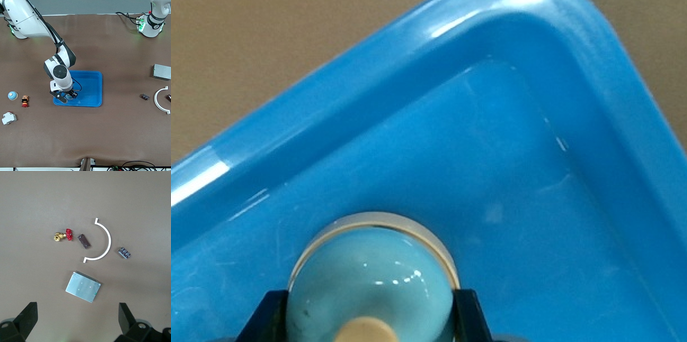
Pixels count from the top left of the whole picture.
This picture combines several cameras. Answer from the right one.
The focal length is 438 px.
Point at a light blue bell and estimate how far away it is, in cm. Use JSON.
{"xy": [368, 324], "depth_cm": 12.7}
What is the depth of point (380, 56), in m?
0.129
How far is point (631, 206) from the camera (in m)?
0.147
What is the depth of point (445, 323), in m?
0.138
